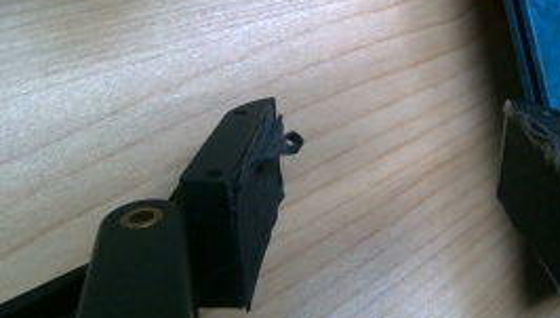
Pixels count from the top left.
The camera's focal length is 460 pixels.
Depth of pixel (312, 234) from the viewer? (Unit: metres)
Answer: about 0.112 m
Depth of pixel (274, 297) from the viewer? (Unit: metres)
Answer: about 0.107 m
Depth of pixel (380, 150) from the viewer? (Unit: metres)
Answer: about 0.121 m
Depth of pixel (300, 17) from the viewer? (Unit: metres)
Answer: about 0.118 m
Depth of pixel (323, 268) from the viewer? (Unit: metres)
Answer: about 0.112 m
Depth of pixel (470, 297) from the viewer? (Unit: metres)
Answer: about 0.126 m
